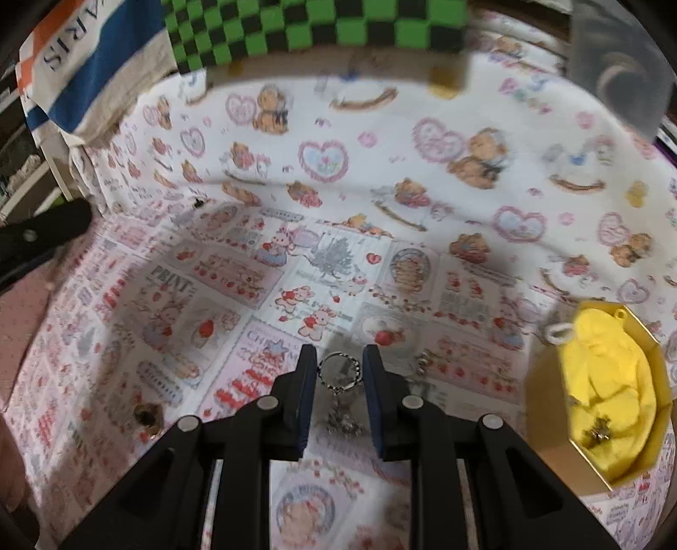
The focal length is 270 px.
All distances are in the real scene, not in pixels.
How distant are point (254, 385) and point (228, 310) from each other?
0.05 m

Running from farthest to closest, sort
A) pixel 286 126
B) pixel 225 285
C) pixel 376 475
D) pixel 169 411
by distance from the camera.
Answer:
pixel 225 285, pixel 286 126, pixel 169 411, pixel 376 475

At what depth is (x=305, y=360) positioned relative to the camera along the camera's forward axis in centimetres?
10.3

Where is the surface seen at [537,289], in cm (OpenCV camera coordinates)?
(15.1, 1.0, 15.9)

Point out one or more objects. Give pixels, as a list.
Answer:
- yellow hexagonal box (554, 429)
- small silver ring (340, 372)

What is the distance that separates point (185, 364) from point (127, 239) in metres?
0.20

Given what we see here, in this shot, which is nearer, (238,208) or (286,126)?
(286,126)

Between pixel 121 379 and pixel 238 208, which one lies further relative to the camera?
pixel 238 208

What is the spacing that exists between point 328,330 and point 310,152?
0.378ft

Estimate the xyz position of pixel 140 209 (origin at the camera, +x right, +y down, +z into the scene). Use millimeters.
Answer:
(-261, -88, 271)

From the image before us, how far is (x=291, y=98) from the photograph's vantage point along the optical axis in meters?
0.14

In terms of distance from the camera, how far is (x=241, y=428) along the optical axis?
0.194 feet

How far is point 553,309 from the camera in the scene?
0.493ft

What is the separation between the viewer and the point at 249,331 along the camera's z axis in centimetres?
15.6

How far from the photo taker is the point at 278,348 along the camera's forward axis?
14.9 centimetres

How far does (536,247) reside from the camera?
0.462 ft

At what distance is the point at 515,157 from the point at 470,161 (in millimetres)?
27

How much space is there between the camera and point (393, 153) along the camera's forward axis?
0.464 feet
